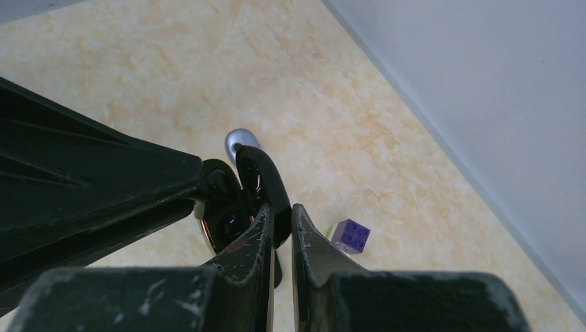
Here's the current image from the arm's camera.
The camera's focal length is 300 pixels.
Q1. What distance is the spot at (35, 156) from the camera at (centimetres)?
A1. 9.2 cm

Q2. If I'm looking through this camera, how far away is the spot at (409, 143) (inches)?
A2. 20.8 in

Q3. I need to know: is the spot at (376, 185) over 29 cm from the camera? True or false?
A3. true

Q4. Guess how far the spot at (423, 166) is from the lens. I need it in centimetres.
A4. 51.9 cm

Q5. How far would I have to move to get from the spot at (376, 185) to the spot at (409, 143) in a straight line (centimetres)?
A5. 10.8 cm

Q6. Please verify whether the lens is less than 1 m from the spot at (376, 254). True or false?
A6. true

